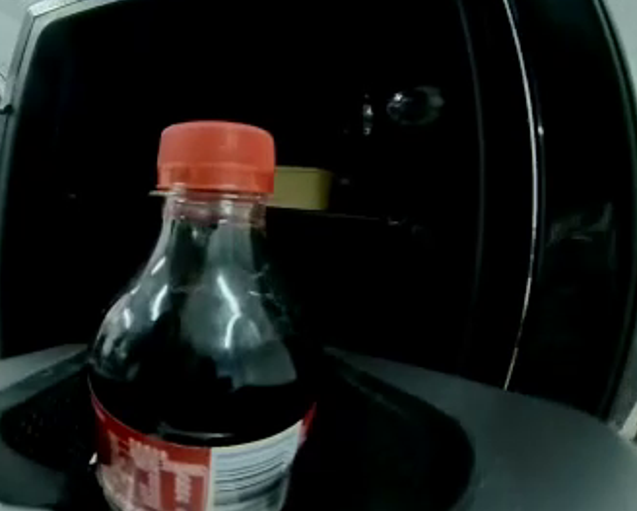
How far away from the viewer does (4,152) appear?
0.133 metres

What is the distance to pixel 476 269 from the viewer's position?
0.163 metres

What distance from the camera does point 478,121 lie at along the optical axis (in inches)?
6.14

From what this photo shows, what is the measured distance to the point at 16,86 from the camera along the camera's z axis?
12.8cm

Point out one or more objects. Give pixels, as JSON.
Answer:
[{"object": "open black fridge", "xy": [428, 214]}]

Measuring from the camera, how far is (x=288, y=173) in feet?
0.951

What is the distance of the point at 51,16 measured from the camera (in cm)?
12.5
